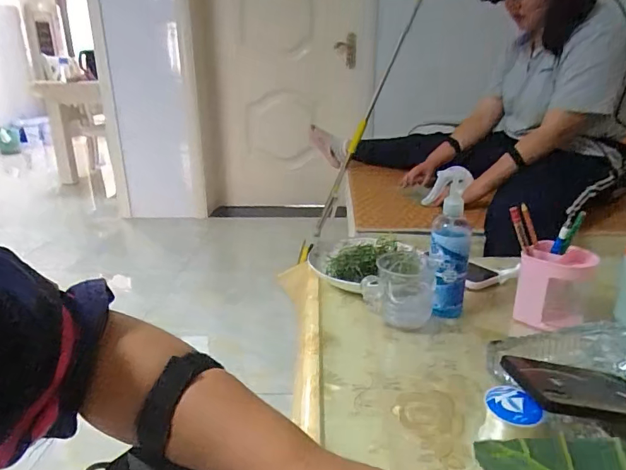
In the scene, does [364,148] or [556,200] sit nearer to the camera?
[556,200]

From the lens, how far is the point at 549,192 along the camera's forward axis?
4.311ft

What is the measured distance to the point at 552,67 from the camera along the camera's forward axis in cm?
125.6

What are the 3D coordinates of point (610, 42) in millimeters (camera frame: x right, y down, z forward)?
(731, -473, 1067)

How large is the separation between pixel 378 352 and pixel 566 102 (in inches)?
40.96

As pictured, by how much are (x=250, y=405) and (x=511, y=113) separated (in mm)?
1451

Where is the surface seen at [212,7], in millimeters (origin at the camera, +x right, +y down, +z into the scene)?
(-549, -1240, 2368)

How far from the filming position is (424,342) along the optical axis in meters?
0.57

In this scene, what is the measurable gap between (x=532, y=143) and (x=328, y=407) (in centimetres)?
110.3

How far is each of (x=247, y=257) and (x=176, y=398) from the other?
1.69 meters

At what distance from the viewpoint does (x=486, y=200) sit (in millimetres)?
1250

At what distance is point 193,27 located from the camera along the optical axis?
8.255 feet

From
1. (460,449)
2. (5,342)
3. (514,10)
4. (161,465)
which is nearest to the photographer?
(5,342)

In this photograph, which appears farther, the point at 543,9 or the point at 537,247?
the point at 543,9

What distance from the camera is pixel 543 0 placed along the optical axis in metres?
1.18

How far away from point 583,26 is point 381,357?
1.04 m

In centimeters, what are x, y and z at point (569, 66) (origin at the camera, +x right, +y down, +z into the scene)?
(69.0, -45.4, 116.9)

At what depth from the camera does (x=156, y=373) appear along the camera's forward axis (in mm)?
295

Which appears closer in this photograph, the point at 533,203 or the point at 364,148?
the point at 533,203

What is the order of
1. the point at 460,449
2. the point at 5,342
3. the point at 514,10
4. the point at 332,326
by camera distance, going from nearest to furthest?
1. the point at 5,342
2. the point at 460,449
3. the point at 332,326
4. the point at 514,10

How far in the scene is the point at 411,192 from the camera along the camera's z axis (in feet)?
4.71

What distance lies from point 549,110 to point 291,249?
1.14 metres

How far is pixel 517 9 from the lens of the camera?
1175 millimetres
